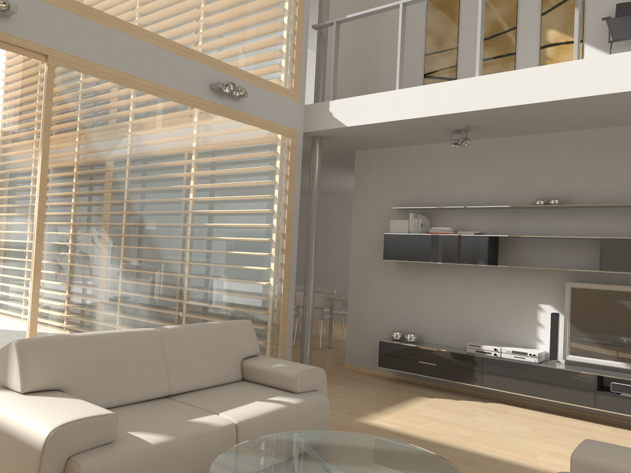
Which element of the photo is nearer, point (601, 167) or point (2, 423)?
point (2, 423)

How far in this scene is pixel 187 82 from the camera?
15.4 ft

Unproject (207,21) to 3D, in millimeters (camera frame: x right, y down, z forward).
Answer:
(-957, -1911, 4863)

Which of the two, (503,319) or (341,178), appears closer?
(503,319)

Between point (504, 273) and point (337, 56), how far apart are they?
287cm

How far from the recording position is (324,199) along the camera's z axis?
1188 centimetres

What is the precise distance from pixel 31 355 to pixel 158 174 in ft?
6.46

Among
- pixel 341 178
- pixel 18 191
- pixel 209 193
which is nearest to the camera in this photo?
pixel 18 191

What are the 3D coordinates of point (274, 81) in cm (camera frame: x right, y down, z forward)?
(-42, -158, 557)

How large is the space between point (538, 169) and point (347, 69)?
278 cm

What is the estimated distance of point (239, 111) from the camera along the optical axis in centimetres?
518

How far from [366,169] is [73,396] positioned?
4622 mm

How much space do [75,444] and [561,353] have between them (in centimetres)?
443

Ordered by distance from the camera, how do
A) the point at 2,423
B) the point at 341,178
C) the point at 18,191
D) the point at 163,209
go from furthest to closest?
the point at 341,178 > the point at 163,209 > the point at 18,191 > the point at 2,423

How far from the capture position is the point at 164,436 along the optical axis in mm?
2751

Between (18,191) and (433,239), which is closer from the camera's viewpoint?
(18,191)

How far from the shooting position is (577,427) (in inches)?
186

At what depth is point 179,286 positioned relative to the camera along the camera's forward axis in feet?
15.3

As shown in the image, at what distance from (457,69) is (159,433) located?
16.2 ft

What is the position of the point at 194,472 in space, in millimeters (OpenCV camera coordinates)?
(-622, 1214, 2807)

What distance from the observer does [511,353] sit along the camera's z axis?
527cm

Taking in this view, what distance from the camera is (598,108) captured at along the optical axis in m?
4.52

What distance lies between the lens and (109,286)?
4151 millimetres
